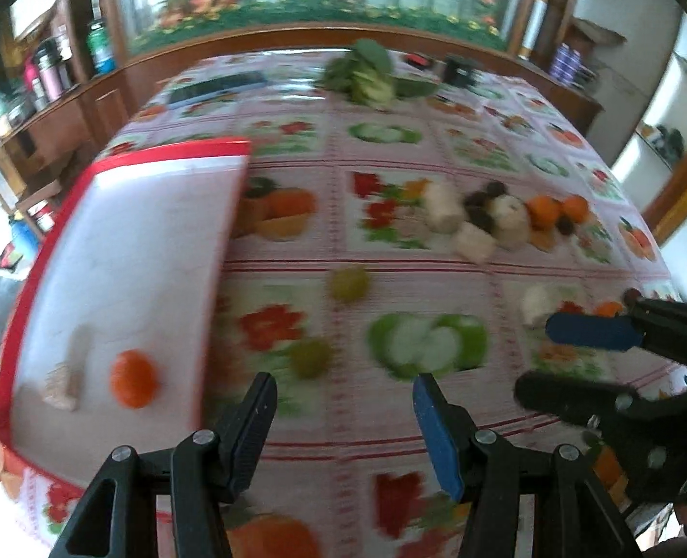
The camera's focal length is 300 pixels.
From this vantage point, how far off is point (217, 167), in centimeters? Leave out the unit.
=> 25.6
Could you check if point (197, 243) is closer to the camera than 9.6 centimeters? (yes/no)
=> No.
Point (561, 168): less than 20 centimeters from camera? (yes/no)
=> No.
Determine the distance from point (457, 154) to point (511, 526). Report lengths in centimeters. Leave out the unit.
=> 33.6
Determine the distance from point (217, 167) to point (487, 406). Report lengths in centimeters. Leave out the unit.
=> 29.7
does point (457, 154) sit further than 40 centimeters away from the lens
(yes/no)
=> No.
